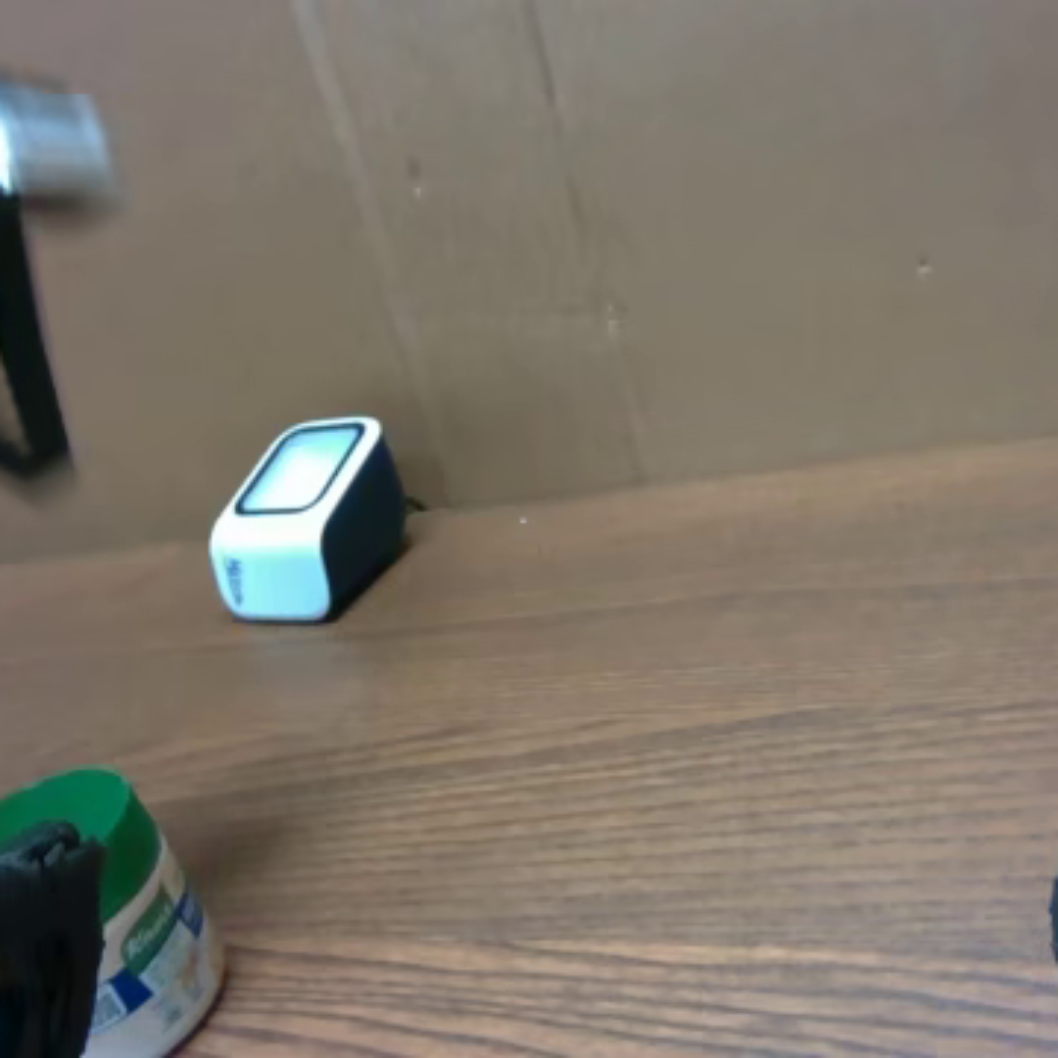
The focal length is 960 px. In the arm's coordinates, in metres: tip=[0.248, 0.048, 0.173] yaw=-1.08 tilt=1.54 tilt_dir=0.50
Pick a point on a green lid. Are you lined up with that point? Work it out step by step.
Green lid: at (83, 797)
Going straight down, the gripper lands: below the image
Gap right in the image: about -0.200 m
Gap up in the image: about 0.171 m
Image right, in the arm's axes = (cos(yaw), sin(yaw)) = (cos(-1.08), sin(-1.08)) = (0.471, -0.882)
Image up, in the arm's axes = (-sin(yaw), cos(yaw)) = (0.882, 0.471)
Move = gap right * image right + gap up * image up = -0.200 * (0.471, -0.882) + 0.171 * (0.882, 0.471) = (0.057, 0.257) m
New position = tip + move = (0.248, 0.048) + (0.057, 0.257) = (0.305, 0.305) m
Length of the move = sqrt(0.057^2 + 0.257^2) = 0.263 m
Lined up (within 0.02 m)? 0.263 >= 0.02, so no
